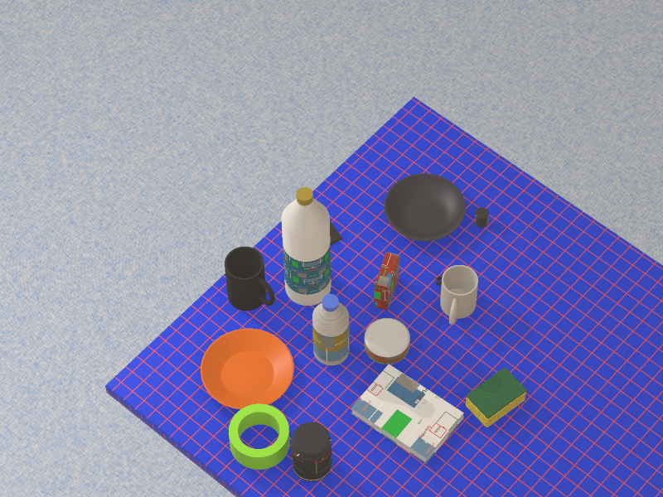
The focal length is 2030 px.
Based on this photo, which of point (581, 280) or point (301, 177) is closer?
point (581, 280)

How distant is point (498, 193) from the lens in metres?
4.010

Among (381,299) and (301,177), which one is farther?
(301,177)

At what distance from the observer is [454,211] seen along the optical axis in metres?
3.971

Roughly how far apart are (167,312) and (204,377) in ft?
3.498

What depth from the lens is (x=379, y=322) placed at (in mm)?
3809

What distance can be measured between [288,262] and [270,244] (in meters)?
0.183

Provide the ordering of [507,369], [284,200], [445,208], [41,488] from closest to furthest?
[507,369] < [445,208] < [41,488] < [284,200]

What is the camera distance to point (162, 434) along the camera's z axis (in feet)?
12.276

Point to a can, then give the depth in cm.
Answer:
(387,340), 378.7 cm

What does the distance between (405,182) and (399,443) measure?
0.565 metres

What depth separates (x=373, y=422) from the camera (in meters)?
3.709

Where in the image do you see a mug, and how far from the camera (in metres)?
(458, 291), 3.881 metres

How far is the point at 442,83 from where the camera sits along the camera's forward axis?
518.1cm

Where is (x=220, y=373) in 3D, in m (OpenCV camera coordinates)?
(-0.206, 0.234, 3.787)

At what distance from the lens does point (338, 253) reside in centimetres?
393.6

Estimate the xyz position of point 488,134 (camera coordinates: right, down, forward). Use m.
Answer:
(0.393, -0.285, 5.090)

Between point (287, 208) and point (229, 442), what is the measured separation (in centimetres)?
43.8

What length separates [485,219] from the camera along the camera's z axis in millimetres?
3944
